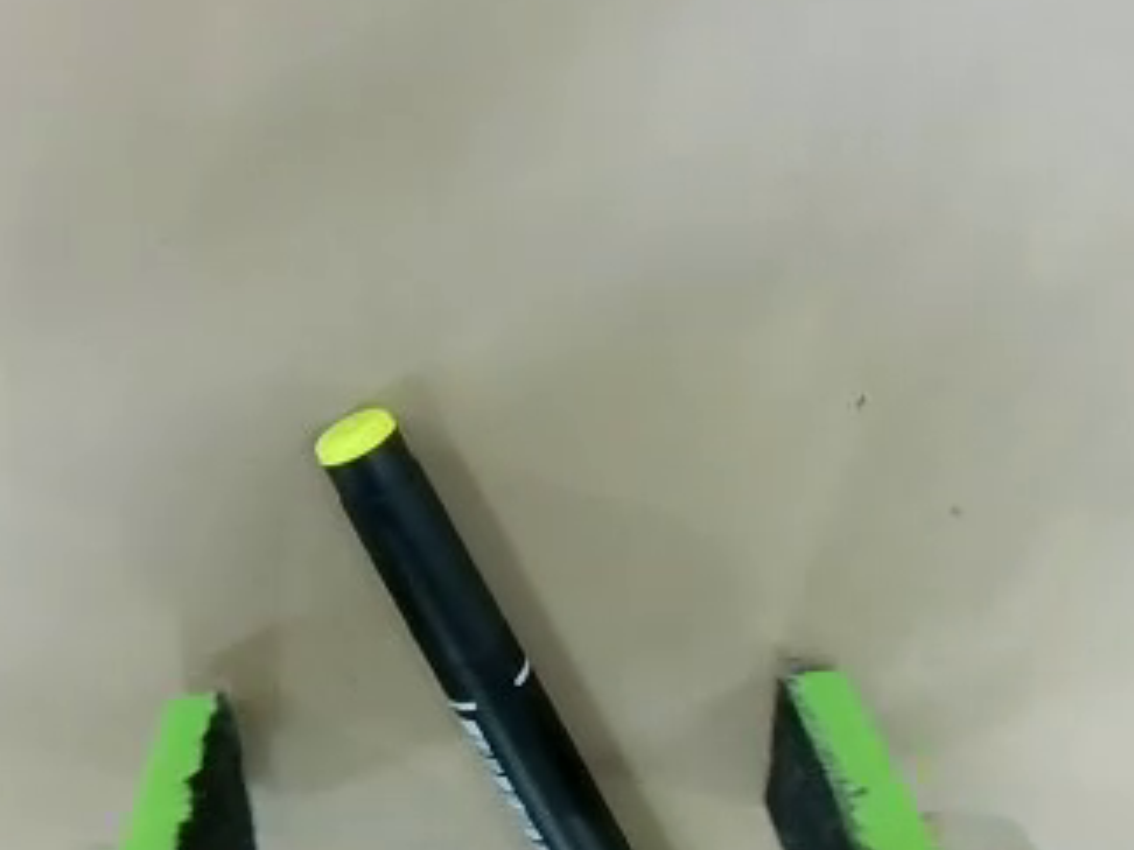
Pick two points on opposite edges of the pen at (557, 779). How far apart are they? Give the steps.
True size: about 1.0 cm
Edge pixels: (512, 805), (585, 764)
Size in pixels = sqrt((585 - 512)^2 + (805 - 764)^2) = 84 px
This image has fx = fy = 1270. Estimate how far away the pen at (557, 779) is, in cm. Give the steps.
Distance = focal length * true size / size in pixels = 1270 * 1.0 / 84 = 15.1 cm
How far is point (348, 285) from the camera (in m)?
0.135
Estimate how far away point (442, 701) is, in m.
0.151
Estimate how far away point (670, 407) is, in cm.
13.6
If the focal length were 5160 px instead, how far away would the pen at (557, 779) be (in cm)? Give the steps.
Distance = focal length * true size / size in pixels = 5160 * 1.0 / 84 = 61.4 cm
